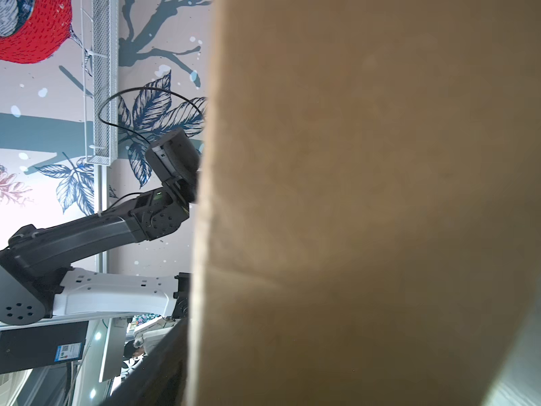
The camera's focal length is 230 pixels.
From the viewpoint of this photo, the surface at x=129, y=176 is 69.7 centimetres away.
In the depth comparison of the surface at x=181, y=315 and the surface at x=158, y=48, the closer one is the surface at x=181, y=315.
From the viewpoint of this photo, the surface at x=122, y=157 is 67.5 centimetres away.
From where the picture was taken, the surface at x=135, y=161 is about 69.0 centimetres away.
